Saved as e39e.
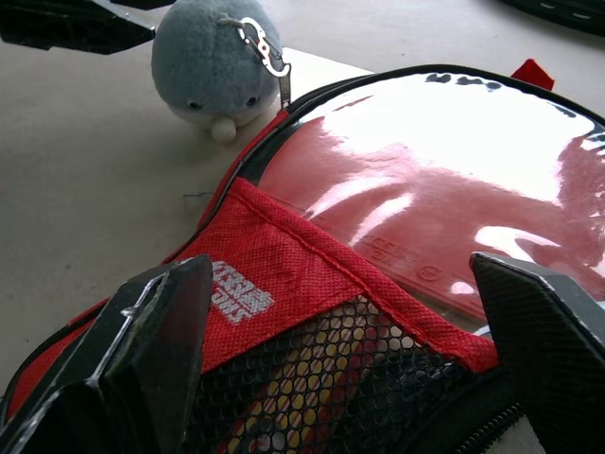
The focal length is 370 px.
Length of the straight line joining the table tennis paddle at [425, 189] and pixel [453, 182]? 0.013 meters
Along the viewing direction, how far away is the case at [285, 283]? 0.124 meters
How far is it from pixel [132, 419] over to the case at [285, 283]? 0.069 meters
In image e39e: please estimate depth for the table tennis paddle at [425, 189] 0.151 meters
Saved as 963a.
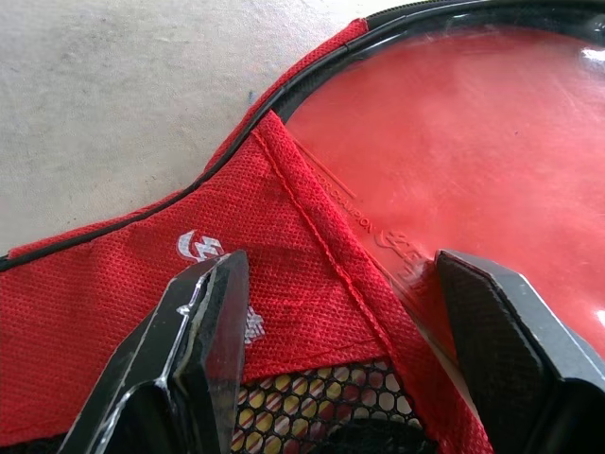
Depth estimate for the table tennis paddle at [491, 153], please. 0.118 meters
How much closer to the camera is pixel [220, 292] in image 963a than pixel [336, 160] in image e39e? 0.091 meters
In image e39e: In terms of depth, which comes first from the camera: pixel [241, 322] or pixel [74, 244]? Pixel [241, 322]
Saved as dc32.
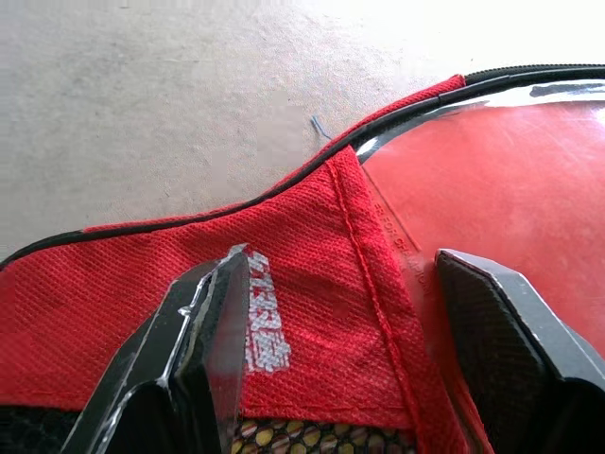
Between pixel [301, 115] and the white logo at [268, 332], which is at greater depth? Pixel [301, 115]
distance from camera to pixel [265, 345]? 0.095 meters
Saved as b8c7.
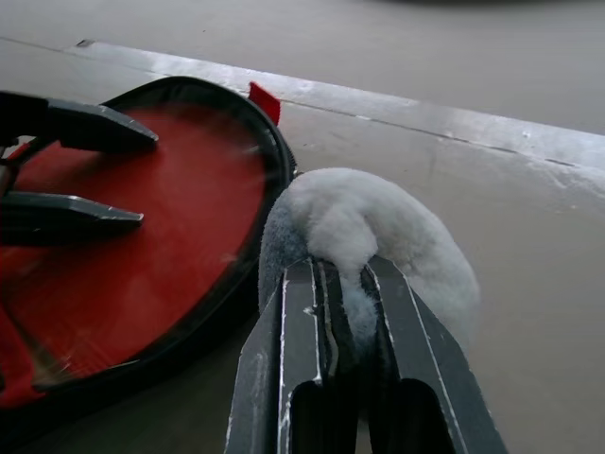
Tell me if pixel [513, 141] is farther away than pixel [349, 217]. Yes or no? Yes
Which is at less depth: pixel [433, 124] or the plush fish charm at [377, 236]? The plush fish charm at [377, 236]
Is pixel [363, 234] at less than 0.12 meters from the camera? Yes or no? Yes
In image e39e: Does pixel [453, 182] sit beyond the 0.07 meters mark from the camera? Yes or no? Yes
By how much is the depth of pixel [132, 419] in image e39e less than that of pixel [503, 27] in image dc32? 0.093 meters
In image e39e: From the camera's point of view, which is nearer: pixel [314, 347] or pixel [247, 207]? Pixel [314, 347]
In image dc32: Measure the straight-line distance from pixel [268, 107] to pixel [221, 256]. 0.064 meters
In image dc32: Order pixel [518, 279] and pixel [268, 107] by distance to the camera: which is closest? Pixel [518, 279]
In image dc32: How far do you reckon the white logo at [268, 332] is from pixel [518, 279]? 0.059 meters
